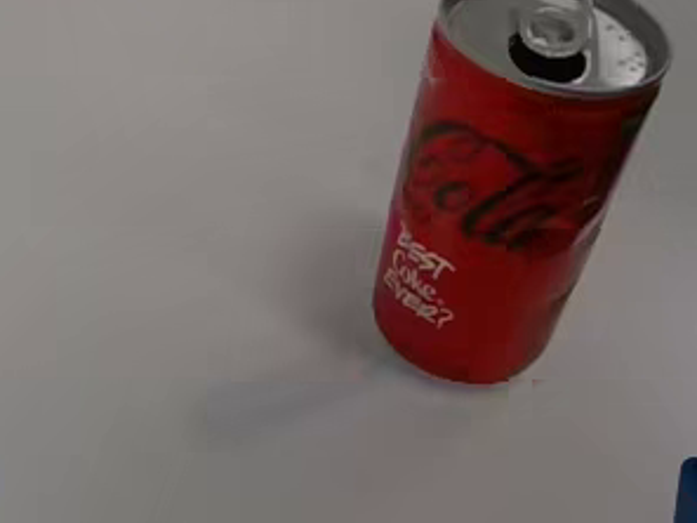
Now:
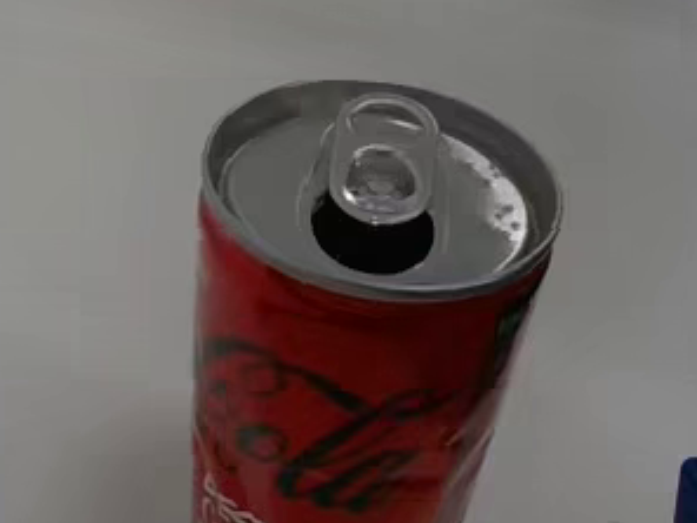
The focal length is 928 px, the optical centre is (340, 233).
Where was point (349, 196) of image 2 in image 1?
[531, 37]
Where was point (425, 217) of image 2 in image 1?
[580, 55]
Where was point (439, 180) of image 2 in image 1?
[590, 33]
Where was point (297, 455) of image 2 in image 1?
[479, 205]
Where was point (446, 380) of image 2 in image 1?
[584, 157]
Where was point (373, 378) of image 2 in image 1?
[539, 149]
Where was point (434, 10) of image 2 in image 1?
out of view
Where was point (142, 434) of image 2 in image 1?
[333, 227]
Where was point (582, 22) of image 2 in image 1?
out of view
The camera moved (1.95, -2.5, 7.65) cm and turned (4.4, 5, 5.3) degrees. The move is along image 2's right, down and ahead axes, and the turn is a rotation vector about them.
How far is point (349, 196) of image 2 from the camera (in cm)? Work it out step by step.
Same point in image 1: (531, 37)
Lens distortion: small
Without the rotation = (531, 37) rotated by (-4.4, -5, -5.3) degrees = (431, 100)
Disparity in y = 100 - 196 = -96 px
Pixels from centre = 100 - 233 = -133 px
Depth = (focal length * move down - pixels from centre * move ahead) / disparity = (928 * (-2.5) - (-133) * 7.65) / (-96) = (-2320 - (-1017.45)) / (-96) = -1302.55 / (-96) = 13.6 cm
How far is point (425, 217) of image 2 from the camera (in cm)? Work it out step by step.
Same point in image 1: (580, 55)
Lens distortion: small
Without the rotation = (580, 55) rotated by (-4.4, -5, -5.3) degrees = (479, 113)
Disparity in y = 113 - 217 = -104 px
Pixels from centre = 113 - 233 = -120 px
Depth = (focal length * move down - pixels from centre * move ahead) / disparity = (928 * (-2.5) - (-120) * 7.65) / (-104) = (-2320 - (-918)) / (-104) = -1402 / (-104) = 13.5 cm
